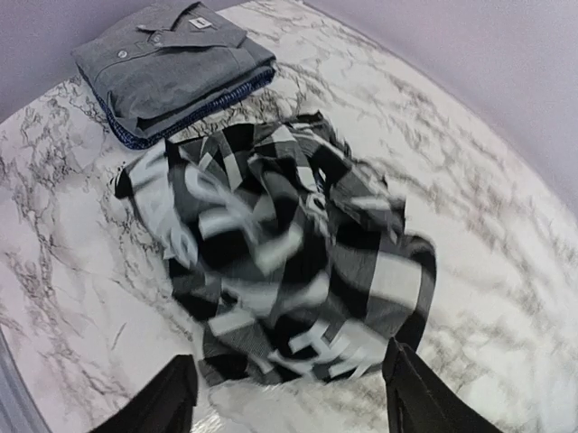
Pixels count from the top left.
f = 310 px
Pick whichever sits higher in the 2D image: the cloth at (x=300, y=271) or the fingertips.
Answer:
the cloth at (x=300, y=271)
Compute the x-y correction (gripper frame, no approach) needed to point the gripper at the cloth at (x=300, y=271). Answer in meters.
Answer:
right by 0.011 and down by 0.023
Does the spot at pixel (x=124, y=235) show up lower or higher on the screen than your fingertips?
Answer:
higher
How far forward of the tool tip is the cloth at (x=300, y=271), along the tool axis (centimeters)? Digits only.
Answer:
8.9
